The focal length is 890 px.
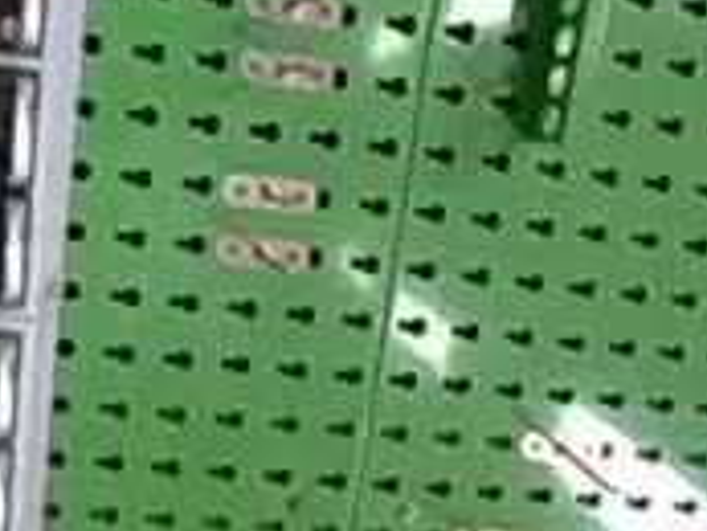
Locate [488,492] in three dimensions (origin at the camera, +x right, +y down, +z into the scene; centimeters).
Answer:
(11.8, 20.2, 78.8)

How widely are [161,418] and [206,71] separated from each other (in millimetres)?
282

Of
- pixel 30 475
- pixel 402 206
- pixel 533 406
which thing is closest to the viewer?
pixel 30 475

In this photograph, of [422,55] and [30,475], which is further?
[422,55]

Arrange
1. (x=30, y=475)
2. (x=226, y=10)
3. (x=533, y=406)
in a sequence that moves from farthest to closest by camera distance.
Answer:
(x=533, y=406)
(x=226, y=10)
(x=30, y=475)

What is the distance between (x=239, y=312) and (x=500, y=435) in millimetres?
253

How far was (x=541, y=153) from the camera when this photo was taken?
74.9 centimetres

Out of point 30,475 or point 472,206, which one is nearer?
point 30,475

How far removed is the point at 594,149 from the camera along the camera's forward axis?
0.759 m

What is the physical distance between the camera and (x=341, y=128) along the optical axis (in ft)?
2.326

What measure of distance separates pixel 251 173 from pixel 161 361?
0.169 m

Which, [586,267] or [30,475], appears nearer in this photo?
[30,475]

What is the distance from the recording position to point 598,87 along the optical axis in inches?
29.92

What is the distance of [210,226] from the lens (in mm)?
698

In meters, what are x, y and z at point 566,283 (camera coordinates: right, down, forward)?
(0.178, 0.016, 0.769)

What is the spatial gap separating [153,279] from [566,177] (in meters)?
0.350

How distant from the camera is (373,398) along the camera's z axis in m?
0.749

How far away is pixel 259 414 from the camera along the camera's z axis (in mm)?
731

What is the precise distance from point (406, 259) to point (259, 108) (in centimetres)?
17.1

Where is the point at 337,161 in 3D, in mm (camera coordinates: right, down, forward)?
(-15, -83, 713)

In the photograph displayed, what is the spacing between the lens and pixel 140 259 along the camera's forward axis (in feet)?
2.268

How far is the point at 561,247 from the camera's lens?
76.3 centimetres

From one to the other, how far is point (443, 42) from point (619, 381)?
0.331 meters
